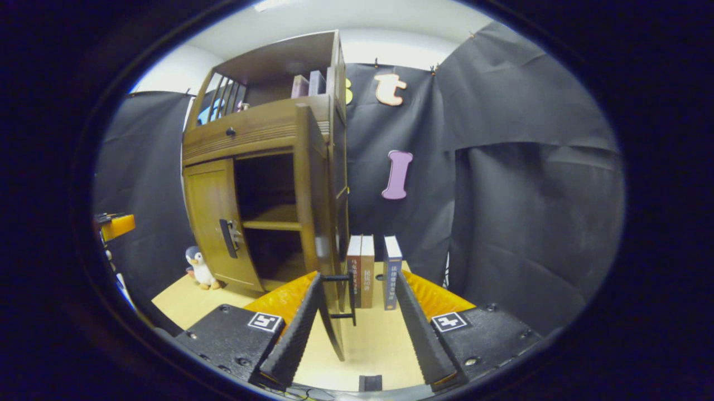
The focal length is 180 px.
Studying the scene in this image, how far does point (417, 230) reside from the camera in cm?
103.8

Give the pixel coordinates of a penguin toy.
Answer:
[196,267]

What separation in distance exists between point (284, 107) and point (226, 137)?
204 millimetres

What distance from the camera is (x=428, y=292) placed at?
0.10 m

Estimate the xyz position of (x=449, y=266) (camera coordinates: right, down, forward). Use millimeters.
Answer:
(576, 448, 967)

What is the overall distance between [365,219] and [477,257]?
64.6cm

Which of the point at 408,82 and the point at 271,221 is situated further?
the point at 408,82

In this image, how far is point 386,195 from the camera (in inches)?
38.92

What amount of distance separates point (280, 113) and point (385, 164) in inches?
26.75

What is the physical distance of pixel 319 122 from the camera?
374 millimetres

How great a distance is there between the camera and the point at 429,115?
2.995ft

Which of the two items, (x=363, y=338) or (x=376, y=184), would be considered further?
(x=376, y=184)

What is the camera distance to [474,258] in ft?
2.09

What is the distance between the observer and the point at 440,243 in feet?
3.36

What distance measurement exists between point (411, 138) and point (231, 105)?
1.01m

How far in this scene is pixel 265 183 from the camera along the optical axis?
783 mm

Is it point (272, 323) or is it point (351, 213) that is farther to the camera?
point (351, 213)

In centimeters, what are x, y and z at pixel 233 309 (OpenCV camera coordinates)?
(-6.9, 6.5, 6.1)
